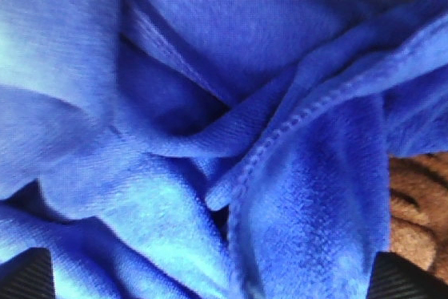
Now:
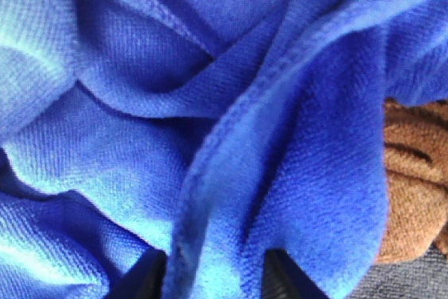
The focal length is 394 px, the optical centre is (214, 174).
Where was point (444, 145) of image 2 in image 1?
[431, 194]
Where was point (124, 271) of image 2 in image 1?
[134, 292]
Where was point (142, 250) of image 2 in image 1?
[153, 273]
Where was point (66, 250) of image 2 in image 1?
[87, 271]
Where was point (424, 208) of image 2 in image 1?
[412, 249]
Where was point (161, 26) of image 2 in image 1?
[184, 79]
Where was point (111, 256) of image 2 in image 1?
[123, 278]
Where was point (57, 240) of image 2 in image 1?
[79, 261]
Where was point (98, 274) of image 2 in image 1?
[113, 294]
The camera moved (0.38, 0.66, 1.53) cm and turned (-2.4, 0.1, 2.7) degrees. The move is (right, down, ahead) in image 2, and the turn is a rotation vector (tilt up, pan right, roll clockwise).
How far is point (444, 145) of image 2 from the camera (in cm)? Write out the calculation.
In image 1: (431, 194)
Lens distortion: small
Without the rotation = (431, 194) rotated by (2.4, -0.1, -2.7) degrees = (430, 167)
Parallax in y = 167 − 145 = 22 px
Pixels from centre = 167 − 174 = -7 px
Depth = (focal length × move down − pixels from centre × move ahead) ÷ parallax = (394 × 0.66 − (-7) × 1.53) ÷ 22 = (260.04 − (-10.71)) ÷ 22 = 270.75 ÷ 22 = 12.3 cm
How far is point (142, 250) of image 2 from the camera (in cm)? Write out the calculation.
In image 1: (153, 273)
Lens distortion: small
Without the rotation = (153, 273) rotated by (2.4, -0.1, -2.7) degrees = (157, 258)
Parallax in x = 157 − 142 = 15 px
Pixels from centre = 157 − 214 = -57 px
Depth = (focal length × move right − pixels from centre × move ahead) ÷ parallax = (394 × 0.38 − (-57) × 1.53) ÷ 15 = (149.72 − (-87.21)) ÷ 15 = 236.93 ÷ 15 = 15.8 cm
